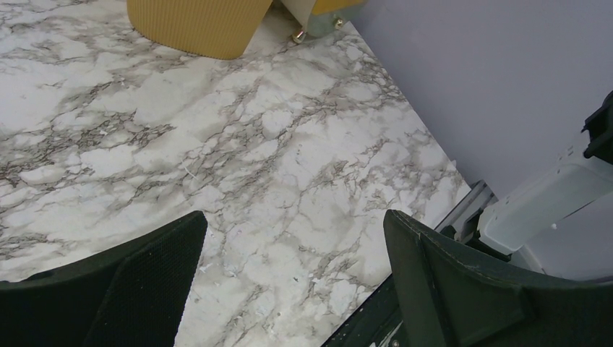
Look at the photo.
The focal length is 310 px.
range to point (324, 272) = 48.0 centimeters
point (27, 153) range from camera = 36.3 centimeters
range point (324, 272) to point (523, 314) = 44.2 centimeters
